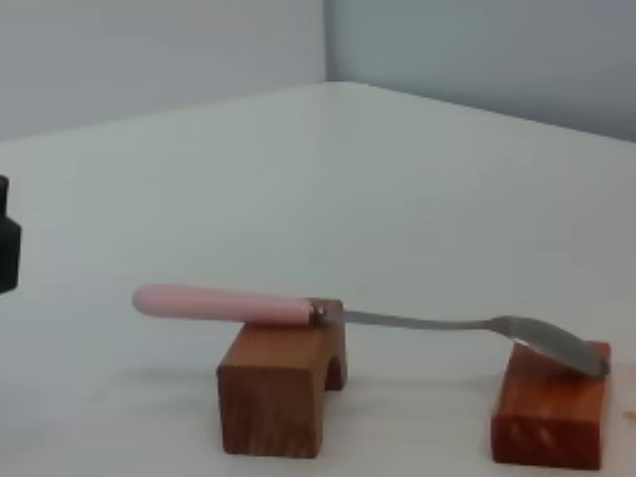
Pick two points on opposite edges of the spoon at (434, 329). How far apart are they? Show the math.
Real size ≈ 14.6 cm
Endpoints: (137, 289), (599, 352)
Apparent size = √((599 − 137)² + (352 − 289)²) = 466 px
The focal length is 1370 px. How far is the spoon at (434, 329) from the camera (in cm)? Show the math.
Depth = focal length × real size / apparent size = 1370 × 14.6 / 466 = 42.9 cm
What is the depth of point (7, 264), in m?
0.406
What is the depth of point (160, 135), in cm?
88.0
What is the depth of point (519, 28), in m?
0.829
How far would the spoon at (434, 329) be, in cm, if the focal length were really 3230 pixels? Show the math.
Depth = focal length × real size / apparent size = 3230 × 14.6 / 466 = 101.2 cm
